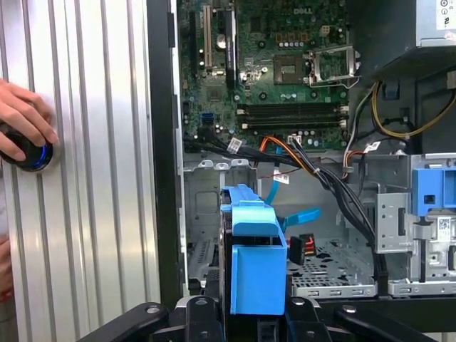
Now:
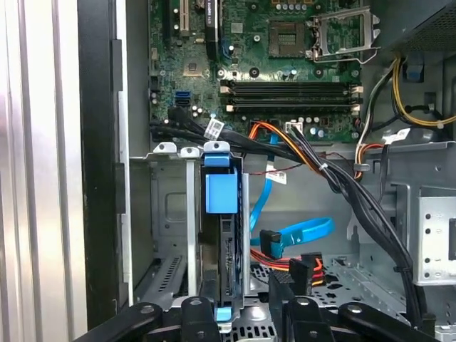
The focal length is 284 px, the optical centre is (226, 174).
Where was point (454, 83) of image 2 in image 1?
[423, 99]
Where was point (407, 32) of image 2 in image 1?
[378, 69]
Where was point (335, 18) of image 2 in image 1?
[326, 52]
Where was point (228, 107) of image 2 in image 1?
[243, 125]
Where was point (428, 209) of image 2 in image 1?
[383, 202]
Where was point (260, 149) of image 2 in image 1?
[268, 159]
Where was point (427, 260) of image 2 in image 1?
[383, 236]
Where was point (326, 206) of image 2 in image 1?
[320, 199]
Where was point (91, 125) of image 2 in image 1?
[160, 151]
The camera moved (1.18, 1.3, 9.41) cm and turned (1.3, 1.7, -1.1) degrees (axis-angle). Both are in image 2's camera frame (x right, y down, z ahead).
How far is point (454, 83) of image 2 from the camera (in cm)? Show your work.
Same point in image 1: (423, 99)
Lens distortion: small
With the camera's turn undone = (423, 99) rotated by (-1.3, -1.7, 1.1) degrees = (411, 111)
Shift in x = 411 - 454 = -43 px
Pixels from centre = 411 - 226 = 185 px
Depth = (focal length · move right - pixels from centre · move ahead) / shift = (284 · 1.18 - 185 · 9.41) / (-43) = (335.12 - 1740.85) / (-43) = -1405.73 / (-43) = 32.7 cm
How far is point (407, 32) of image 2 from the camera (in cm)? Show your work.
Same point in image 1: (378, 69)
Lens distortion: small
With the camera's turn undone = (378, 69) rotated by (-1.3, -1.7, 1.1) degrees = (368, 81)
Shift in y = 81 - 32 = 49 px
Pixels from centre = 81 - 174 = -93 px
Depth = (focal length · move down - pixels from centre · move ahead) / shift = (284 · 1.3 - (-93) · 9.41) / 49 = (369.2 - (-875.13)) / 49 = 1244.33 / 49 = 25.4 cm
